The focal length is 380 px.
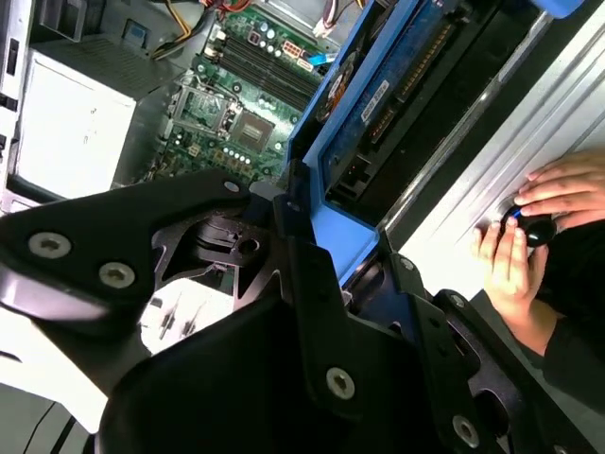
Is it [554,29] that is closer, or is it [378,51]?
[378,51]

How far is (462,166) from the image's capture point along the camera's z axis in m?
0.305

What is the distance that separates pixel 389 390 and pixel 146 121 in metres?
0.343

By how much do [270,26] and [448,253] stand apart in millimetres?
396

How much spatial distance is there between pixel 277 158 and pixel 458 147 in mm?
230

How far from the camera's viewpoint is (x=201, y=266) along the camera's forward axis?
10.7cm

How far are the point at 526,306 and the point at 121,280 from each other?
0.627 meters

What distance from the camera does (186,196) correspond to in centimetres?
9.7

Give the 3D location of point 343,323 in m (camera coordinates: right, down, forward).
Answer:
(0.009, 0.021, 0.080)

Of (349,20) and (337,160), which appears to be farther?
(349,20)

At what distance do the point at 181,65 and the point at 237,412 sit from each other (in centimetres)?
43.7

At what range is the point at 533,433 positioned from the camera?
85 mm

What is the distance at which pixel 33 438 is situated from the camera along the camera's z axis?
3.688 feet

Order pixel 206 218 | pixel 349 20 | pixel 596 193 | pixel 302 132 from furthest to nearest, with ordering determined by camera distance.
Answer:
1. pixel 596 193
2. pixel 349 20
3. pixel 302 132
4. pixel 206 218

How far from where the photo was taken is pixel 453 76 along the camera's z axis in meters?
0.116

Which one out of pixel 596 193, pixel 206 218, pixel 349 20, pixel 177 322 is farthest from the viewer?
pixel 177 322

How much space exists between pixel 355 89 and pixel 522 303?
53.0 cm

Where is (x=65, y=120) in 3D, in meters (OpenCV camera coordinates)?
(-0.191, -0.085, 0.300)

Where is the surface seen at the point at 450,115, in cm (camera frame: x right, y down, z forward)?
(4.9, -3.6, 12.3)

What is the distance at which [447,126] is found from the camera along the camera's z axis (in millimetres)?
124

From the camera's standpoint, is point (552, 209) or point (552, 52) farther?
point (552, 209)

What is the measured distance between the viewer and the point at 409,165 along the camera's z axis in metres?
0.133

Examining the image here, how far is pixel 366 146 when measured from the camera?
132 millimetres
